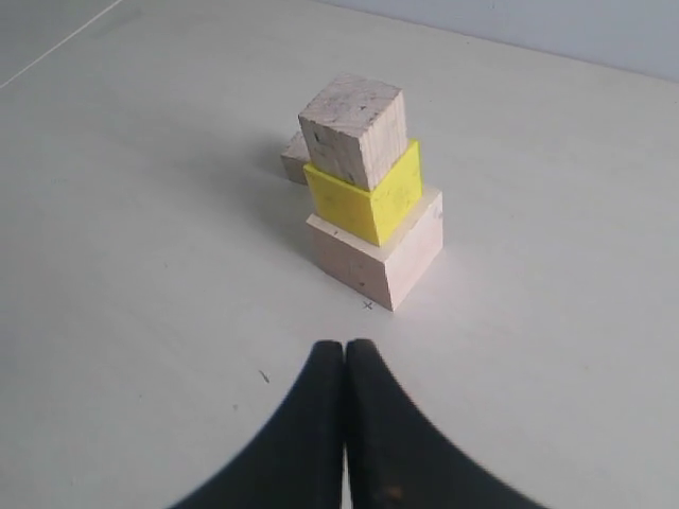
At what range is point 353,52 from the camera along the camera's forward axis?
2.235 feet

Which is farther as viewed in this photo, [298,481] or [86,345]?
[86,345]

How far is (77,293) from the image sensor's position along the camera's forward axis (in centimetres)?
52.7

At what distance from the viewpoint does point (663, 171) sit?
49.0cm

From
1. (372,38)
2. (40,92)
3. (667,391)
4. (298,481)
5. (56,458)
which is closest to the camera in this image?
(298,481)

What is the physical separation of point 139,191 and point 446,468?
586 millimetres

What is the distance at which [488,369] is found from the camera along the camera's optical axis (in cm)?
41.0

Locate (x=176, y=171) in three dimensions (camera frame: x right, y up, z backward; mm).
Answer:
(-186, 74, -607)

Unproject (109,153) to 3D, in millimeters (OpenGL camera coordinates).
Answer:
(-280, 100, -648)

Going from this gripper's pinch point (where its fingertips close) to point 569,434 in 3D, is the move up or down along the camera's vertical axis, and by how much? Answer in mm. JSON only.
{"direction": "down", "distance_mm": 107}

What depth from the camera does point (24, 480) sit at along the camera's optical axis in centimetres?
42.3

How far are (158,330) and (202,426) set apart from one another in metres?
0.11

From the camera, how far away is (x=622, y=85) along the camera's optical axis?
564 millimetres

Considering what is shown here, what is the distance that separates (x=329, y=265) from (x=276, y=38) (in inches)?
16.04

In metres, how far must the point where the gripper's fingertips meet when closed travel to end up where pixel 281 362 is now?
0.34

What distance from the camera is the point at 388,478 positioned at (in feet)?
0.22

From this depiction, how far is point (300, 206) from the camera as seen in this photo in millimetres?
541

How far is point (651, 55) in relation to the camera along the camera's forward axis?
21.58 inches

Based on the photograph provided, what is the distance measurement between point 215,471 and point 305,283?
0.560ft

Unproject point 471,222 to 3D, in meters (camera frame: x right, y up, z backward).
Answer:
(0.126, 0.012, -0.493)

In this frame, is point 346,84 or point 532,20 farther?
point 532,20

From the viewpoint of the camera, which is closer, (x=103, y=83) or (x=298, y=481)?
(x=298, y=481)

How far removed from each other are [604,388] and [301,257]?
27.4 cm

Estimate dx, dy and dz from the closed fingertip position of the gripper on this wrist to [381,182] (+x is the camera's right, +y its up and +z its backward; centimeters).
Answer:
(2.8, 6.9, -23.3)

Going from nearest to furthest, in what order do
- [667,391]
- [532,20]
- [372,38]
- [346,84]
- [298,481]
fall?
[298,481] → [346,84] → [667,391] → [532,20] → [372,38]

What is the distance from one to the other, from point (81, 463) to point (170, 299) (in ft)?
0.50

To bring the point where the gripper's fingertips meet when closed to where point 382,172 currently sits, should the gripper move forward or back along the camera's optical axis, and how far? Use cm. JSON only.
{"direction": "forward", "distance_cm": 22.9}
